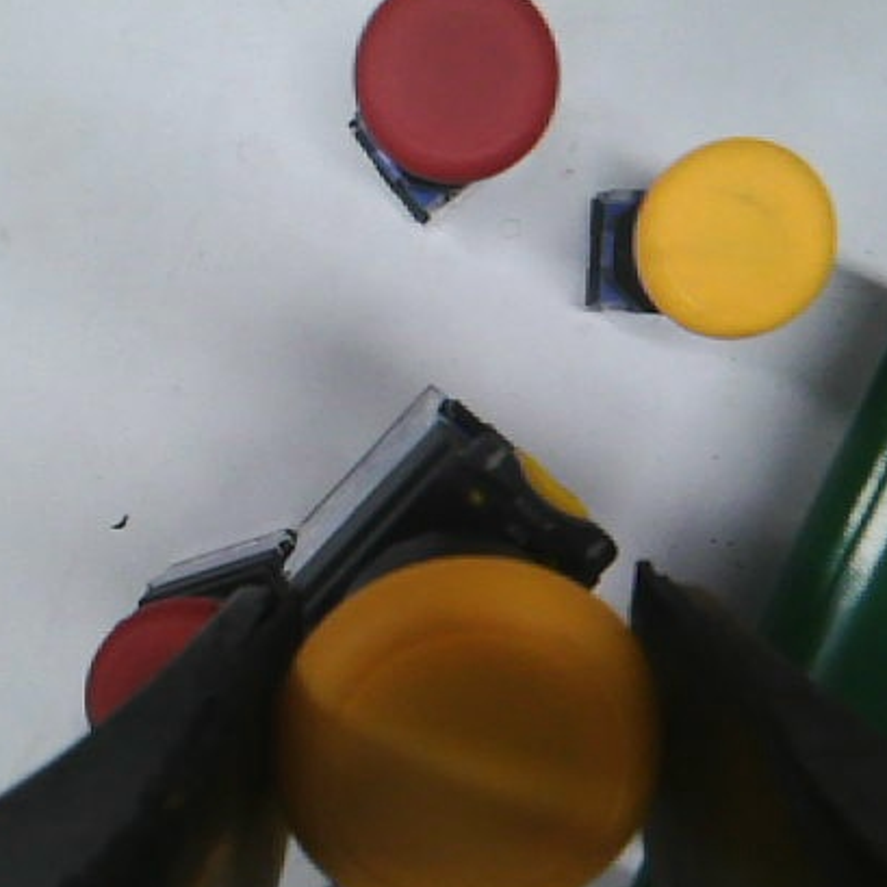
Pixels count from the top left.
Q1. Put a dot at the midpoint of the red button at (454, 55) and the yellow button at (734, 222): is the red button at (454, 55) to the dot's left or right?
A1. Left.

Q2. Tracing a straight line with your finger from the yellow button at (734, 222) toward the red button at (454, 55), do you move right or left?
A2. Left.

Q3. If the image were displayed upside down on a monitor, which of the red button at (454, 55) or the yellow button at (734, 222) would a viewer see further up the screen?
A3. The yellow button.

